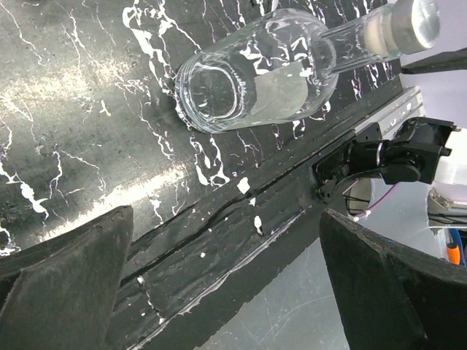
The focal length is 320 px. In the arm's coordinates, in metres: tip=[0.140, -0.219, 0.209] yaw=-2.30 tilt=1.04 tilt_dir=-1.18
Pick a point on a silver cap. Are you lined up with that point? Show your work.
Silver cap: pixel (414, 20)
Spot straight below the gripper: (106, 198)
Offset right in the image ~ 0.097 m
Offset up in the image ~ 0.106 m
Image right, in the arm's axes = (cos(yaw), sin(yaw)) = (cos(-2.30), sin(-2.30)) = (-0.666, -0.746)
Image up, in the arm's axes = (-sin(yaw), cos(yaw)) = (0.746, -0.666)
Move = offset right * image right + offset up * image up = 0.097 * (-0.666, -0.746) + 0.106 * (0.746, -0.666) = (0.014, -0.143) m
Target = tip + move = (0.140, -0.219) + (0.014, -0.143) = (0.154, -0.362) m
Distance to move = sqrt(0.014**2 + (-0.143)**2) = 0.144 m
Lined up (within 0.02 m)? 0.144 >= 0.02, so no
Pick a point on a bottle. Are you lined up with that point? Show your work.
Bottle: pixel (257, 80)
Spot straight below the gripper: (106, 198)
Offset right in the image ~ 0.079 m
Offset up in the image ~ 0.096 m
Image right, in the arm's axes = (cos(yaw), sin(yaw)) = (cos(-2.30), sin(-2.30)) = (-0.666, -0.746)
Image up, in the arm's axes = (-sin(yaw), cos(yaw)) = (0.746, -0.666)
Move = offset right * image right + offset up * image up = 0.079 * (-0.666, -0.746) + 0.096 * (0.746, -0.666) = (0.019, -0.123) m
Target = tip + move = (0.140, -0.219) + (0.019, -0.123) = (0.159, -0.342) m
Distance to move = sqrt(0.019**2 + (-0.123)**2) = 0.124 m
Lined up (within 0.02 m)? 0.124 >= 0.02, so no
